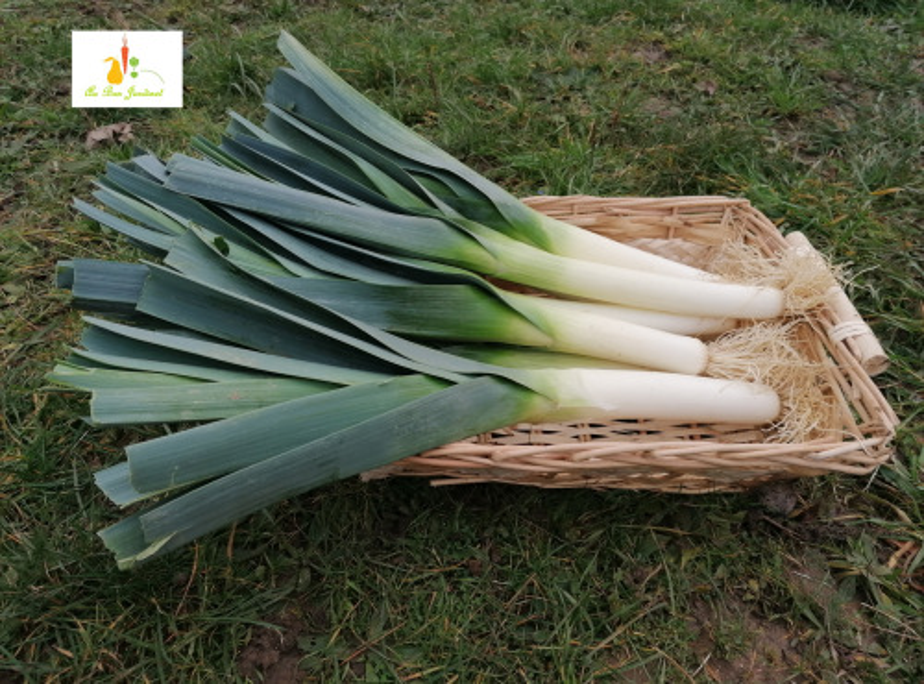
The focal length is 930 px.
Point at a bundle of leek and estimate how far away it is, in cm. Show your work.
Pixel: (357, 318)
Opposite edges: (85, 329), (778, 302)
Size in pixels = sqrt((778 - 85)^2 + (329 - 302)^2) = 694 px
True size ≈ 53.4 cm
Depth = focal length * true size / size in pixels = 930 * 53.4 / 694 = 71.6 cm
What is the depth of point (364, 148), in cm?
77.9
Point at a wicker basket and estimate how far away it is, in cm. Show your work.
Pixel: (675, 440)
Opposite edges: (368, 474), (875, 337)
Size in pixels = sqrt((875 - 368)^2 + (474 - 337)^2) = 525 px
True size ≈ 41.3 cm
Depth = focal length * true size / size in pixels = 930 * 41.3 / 525 = 73.2 cm
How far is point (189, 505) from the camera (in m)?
0.606
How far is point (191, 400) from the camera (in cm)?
63.4
